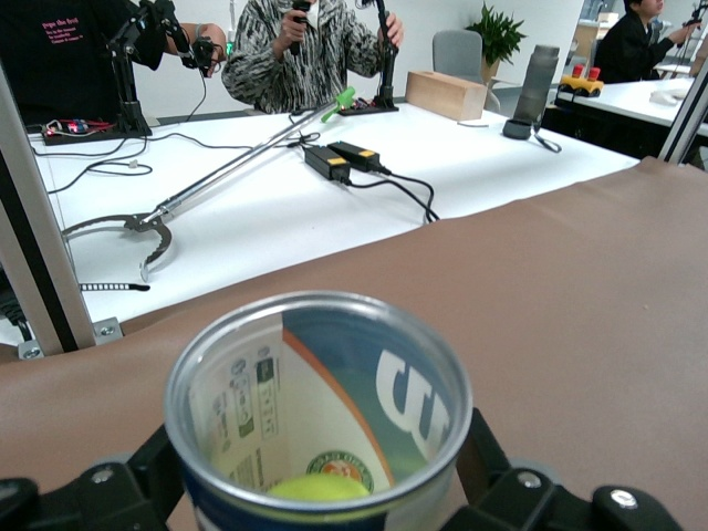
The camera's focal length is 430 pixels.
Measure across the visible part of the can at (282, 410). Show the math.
Real size ≈ 8.8 cm
Opposite edges: (165, 410), (471, 410)
Size in pixels = 471 - 165 = 306 px
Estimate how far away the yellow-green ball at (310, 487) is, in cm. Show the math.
Real size ≈ 3.6 cm
Opposite edges: (273, 487), (364, 487)
Size in pixels = 364 - 273 = 91 px
Distance = focal length × real size / size in pixels = 430 × 3.6 / 91 = 17.0 cm
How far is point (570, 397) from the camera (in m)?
0.376
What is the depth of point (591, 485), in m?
0.308
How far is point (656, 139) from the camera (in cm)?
143.2
